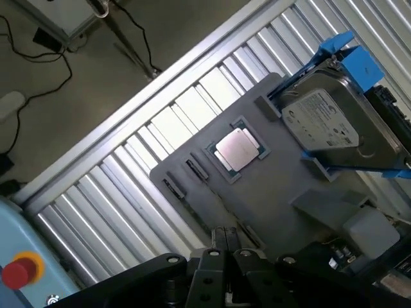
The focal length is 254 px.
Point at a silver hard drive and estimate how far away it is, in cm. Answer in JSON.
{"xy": [327, 125], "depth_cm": 22.5}
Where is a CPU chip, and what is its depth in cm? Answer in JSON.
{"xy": [239, 148], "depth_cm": 30.2}
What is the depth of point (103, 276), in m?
0.32
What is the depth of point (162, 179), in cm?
29.3
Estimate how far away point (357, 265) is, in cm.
32.9
